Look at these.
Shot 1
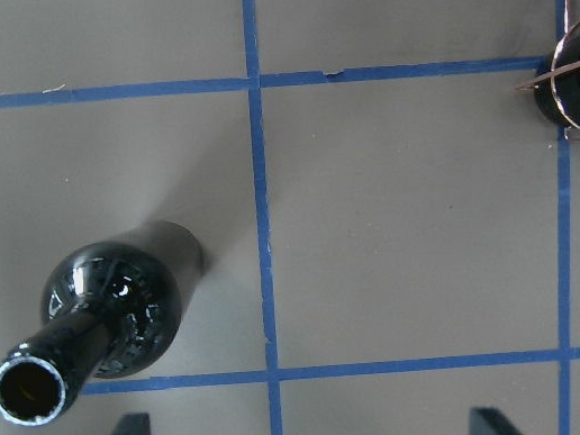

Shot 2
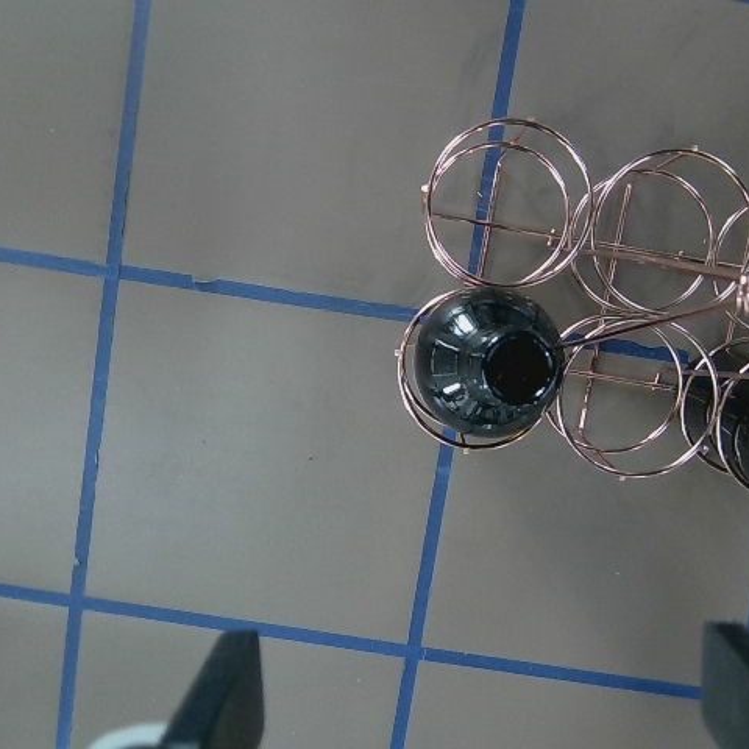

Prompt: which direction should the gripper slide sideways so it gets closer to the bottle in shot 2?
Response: Right.

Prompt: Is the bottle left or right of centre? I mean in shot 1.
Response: Left.

